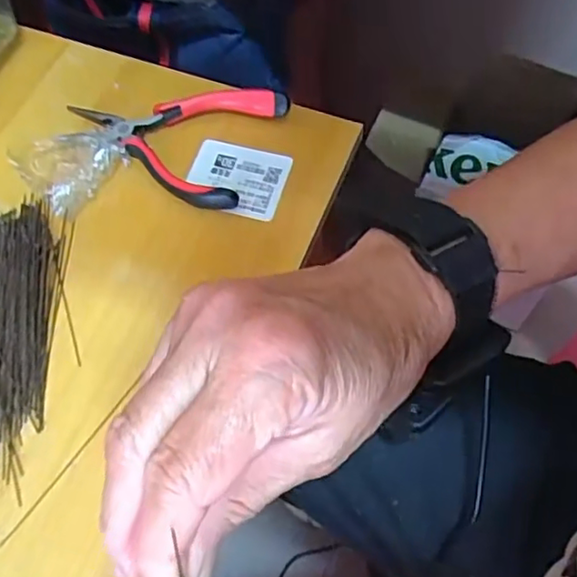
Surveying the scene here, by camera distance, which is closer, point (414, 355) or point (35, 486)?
point (414, 355)

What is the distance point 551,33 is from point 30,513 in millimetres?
547

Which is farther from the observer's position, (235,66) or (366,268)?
(235,66)

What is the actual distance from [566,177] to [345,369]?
0.421 feet

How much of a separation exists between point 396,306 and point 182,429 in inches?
3.21

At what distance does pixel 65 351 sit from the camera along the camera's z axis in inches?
12.87

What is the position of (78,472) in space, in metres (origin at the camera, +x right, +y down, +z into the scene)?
(-0.102, 0.089, 0.300)

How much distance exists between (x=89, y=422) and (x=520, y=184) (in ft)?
0.751

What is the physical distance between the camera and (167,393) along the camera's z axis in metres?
0.172

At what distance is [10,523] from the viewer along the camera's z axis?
0.951 feet

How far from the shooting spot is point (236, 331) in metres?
0.167

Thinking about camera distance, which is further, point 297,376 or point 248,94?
point 248,94

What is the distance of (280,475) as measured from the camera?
0.611 feet

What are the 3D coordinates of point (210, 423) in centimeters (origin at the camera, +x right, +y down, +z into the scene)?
(-2.0, 3.5, 16.2)

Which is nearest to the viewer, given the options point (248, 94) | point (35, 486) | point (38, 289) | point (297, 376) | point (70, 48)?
point (297, 376)

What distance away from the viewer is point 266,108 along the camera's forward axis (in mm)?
390

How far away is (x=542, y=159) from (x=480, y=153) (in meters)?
0.417

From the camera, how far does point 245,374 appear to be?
0.530 feet

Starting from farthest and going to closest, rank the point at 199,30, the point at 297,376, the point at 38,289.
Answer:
the point at 199,30 → the point at 38,289 → the point at 297,376

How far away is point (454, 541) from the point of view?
36.3 cm

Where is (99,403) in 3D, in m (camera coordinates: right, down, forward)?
(-0.096, 0.059, 0.314)

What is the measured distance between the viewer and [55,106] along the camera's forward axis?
1.373 ft

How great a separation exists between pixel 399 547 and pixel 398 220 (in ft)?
0.786
